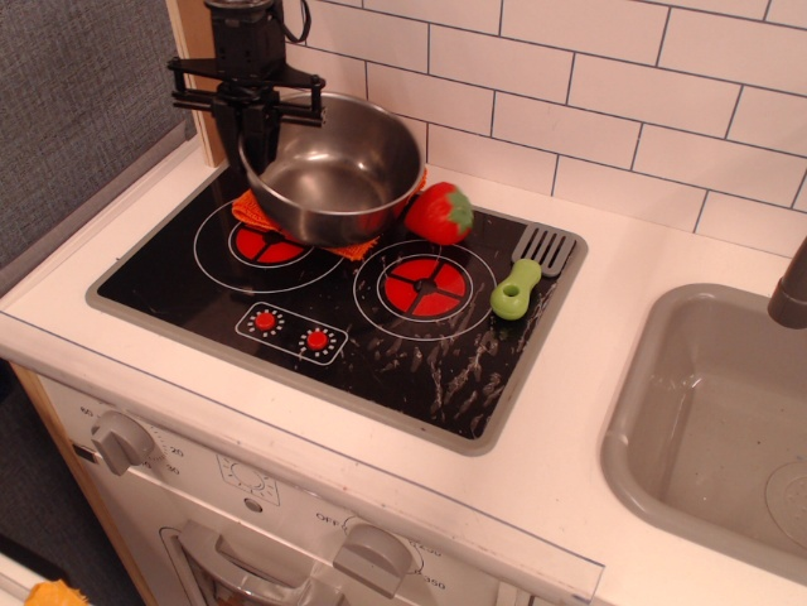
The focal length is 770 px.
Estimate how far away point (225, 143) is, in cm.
49.7
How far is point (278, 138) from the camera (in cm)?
51.1
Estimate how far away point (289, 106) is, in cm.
48.3
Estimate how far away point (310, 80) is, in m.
0.472
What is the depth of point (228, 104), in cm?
48.2
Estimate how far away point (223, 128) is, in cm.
49.0
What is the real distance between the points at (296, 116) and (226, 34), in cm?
6.3
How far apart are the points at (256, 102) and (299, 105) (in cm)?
2.7
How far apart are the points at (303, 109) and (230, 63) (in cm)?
5.1
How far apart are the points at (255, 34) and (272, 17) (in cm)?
2.6
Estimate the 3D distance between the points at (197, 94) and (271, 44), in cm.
6.0
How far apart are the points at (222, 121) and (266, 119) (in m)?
0.031
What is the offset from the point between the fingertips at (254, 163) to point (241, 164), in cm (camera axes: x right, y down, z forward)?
-0.7, 0.2, -0.5
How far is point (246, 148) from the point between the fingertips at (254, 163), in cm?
1.1
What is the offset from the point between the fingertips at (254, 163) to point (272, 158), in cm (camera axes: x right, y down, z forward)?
1.2, -0.4, 0.3
